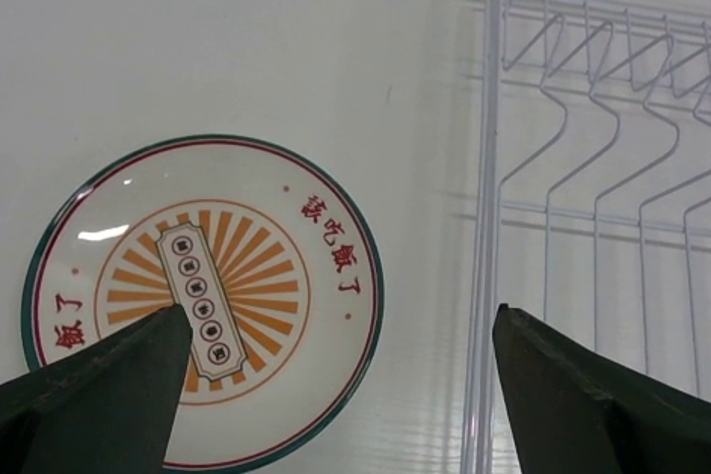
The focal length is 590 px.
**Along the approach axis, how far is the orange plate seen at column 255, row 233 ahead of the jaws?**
16 centimetres

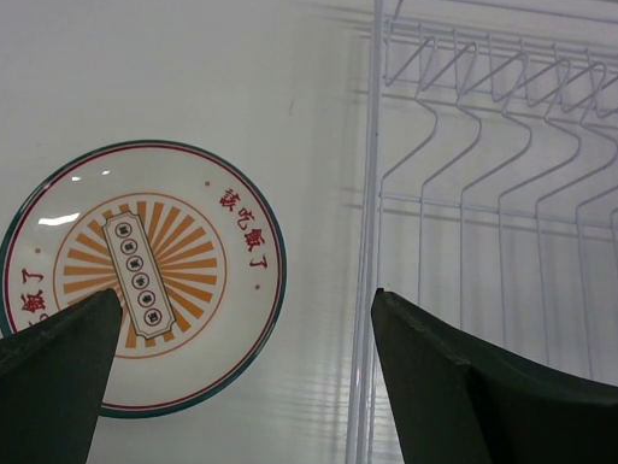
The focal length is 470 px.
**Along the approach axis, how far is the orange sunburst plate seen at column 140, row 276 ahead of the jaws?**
12 centimetres

